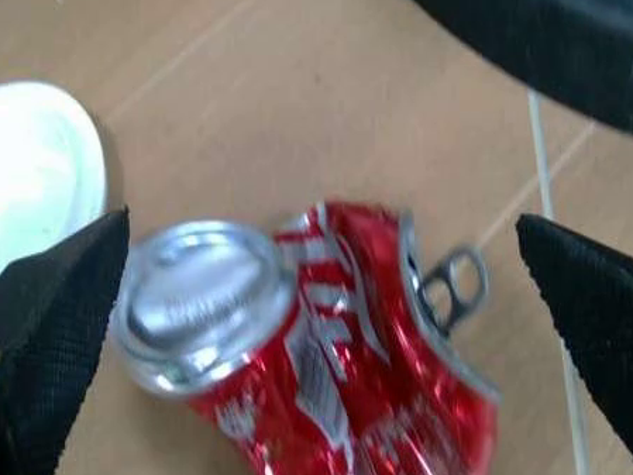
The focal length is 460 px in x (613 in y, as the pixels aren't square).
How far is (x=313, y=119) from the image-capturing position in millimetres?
216

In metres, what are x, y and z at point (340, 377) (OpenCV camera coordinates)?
(0.007, 0.033, 0.148)

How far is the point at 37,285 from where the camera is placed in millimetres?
82

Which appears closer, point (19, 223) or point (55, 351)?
point (55, 351)

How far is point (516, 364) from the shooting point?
0.577ft

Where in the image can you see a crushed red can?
(309, 367)

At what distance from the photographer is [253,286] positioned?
149 millimetres

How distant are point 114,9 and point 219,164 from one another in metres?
0.106

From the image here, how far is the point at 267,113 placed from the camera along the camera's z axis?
21.8cm

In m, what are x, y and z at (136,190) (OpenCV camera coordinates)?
(-0.084, -0.016, 0.206)

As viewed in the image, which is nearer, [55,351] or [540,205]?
[55,351]

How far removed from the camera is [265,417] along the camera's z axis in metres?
0.143

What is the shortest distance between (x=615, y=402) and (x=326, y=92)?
15.7 cm

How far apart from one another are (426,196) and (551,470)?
3.45 inches

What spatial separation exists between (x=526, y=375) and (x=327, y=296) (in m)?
0.078

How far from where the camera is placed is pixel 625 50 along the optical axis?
185mm

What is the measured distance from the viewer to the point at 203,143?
0.214m

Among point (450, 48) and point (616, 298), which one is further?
point (450, 48)
